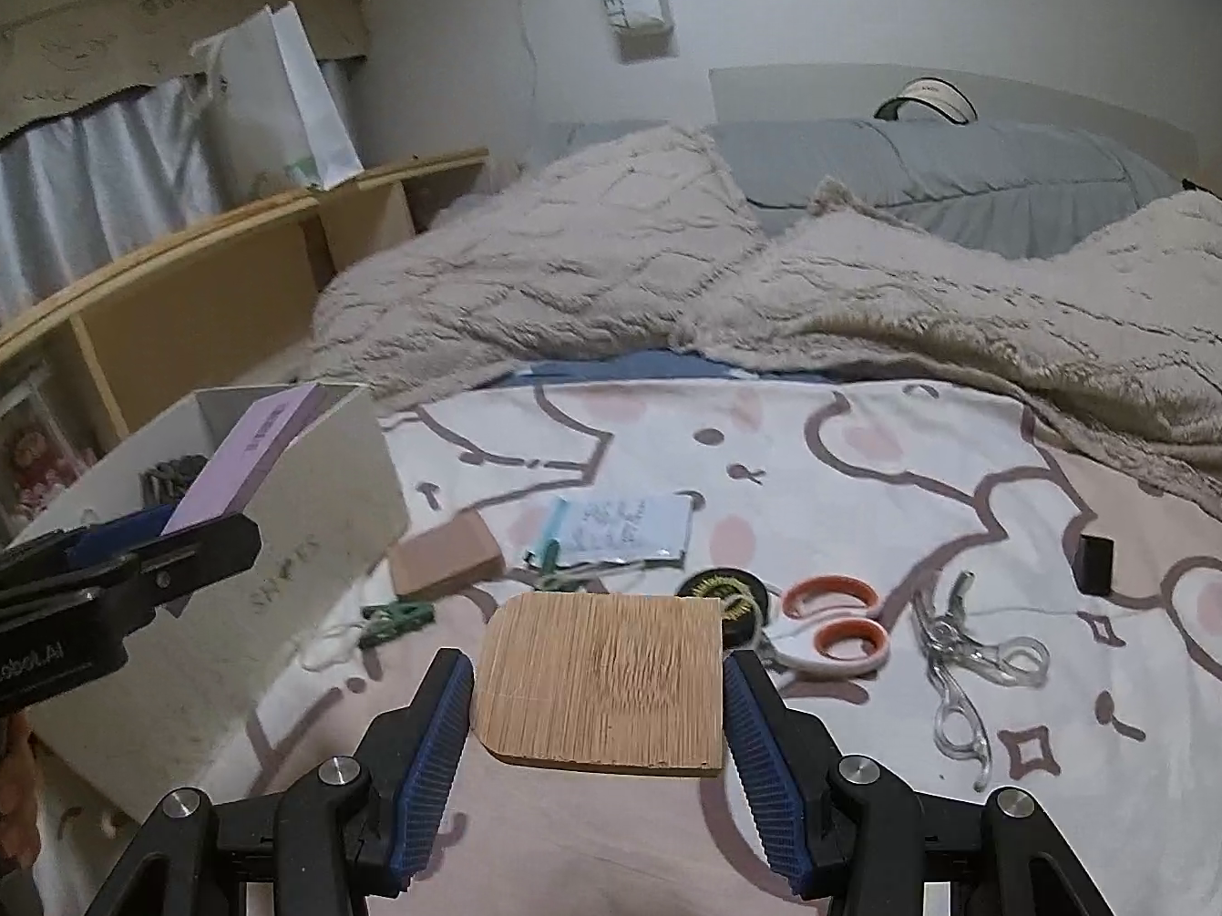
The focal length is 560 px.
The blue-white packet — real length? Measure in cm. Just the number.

9.7

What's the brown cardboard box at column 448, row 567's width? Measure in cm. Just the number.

7.3

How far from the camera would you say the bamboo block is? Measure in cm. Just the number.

11.5

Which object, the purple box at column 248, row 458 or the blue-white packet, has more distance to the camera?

blue-white packet

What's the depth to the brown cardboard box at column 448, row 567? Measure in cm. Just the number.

34.9

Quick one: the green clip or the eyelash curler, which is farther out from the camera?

green clip

